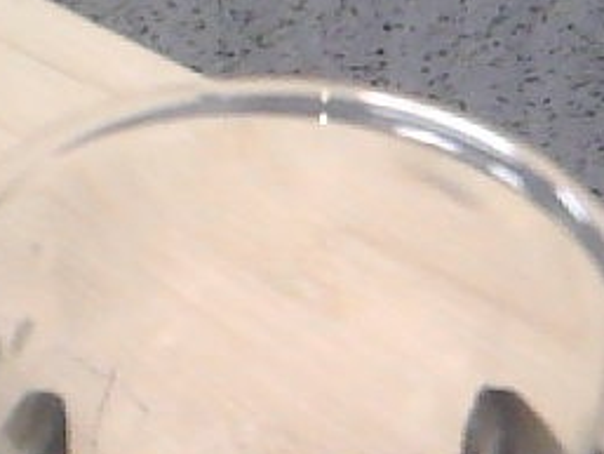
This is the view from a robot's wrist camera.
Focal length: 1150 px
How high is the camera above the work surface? 15.6 centimetres
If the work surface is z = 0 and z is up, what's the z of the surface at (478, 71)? 0.0 centimetres
